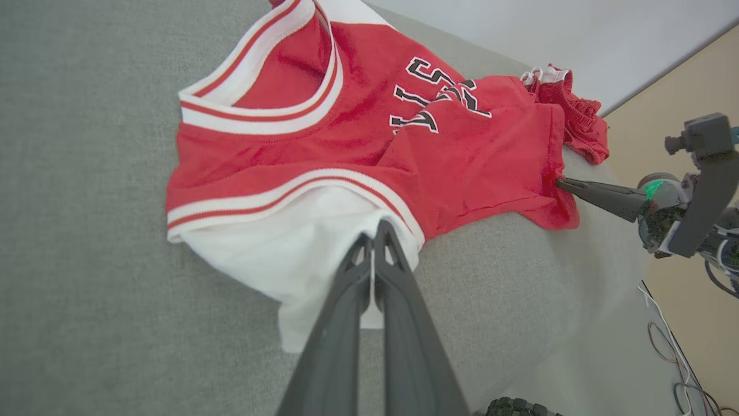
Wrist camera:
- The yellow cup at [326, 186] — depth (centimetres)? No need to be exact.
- not in view
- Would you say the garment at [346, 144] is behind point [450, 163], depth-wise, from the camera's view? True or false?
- false
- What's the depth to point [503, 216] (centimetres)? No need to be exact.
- 27 centimetres
